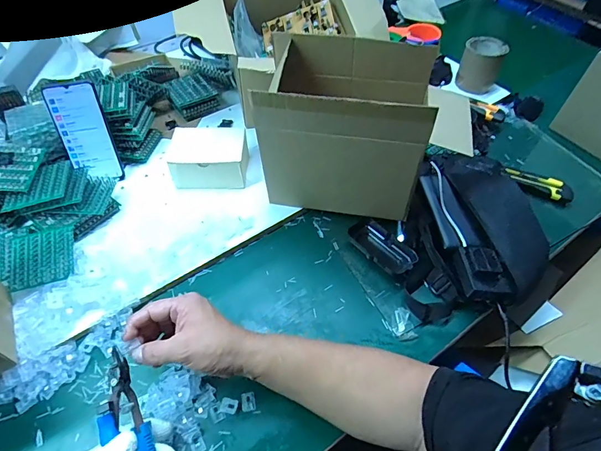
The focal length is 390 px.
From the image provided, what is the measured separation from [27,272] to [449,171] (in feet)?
2.173

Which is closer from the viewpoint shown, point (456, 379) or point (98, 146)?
point (456, 379)

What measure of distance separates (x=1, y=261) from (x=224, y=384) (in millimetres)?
362

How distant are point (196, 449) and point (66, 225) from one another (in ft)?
1.193

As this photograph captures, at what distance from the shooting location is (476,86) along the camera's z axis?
2.724ft

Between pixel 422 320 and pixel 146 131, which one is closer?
pixel 422 320

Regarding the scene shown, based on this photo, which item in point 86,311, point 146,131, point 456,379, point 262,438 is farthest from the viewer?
point 146,131

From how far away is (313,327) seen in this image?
0.537 metres

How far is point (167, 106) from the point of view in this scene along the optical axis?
0.817 metres

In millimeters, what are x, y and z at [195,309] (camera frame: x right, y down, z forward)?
(-116, 93, 428)

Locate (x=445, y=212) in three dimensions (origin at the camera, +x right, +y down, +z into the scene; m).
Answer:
(0.230, -0.021, 0.617)

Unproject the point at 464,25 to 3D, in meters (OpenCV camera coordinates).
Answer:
(0.558, -0.681, 1.319)

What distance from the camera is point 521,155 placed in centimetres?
77.7

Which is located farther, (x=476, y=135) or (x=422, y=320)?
(x=476, y=135)

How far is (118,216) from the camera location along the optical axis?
62.7 centimetres

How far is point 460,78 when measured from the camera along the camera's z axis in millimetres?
851

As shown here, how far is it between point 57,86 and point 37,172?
0.449 ft

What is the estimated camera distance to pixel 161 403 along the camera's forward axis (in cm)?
46.2

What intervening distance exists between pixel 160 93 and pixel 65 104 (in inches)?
7.35

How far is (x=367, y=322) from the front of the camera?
1.780 ft

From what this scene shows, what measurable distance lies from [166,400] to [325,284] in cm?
25.6

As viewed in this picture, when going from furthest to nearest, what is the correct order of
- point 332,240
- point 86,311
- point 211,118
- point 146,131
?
point 211,118, point 146,131, point 332,240, point 86,311

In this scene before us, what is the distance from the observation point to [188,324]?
1.379ft
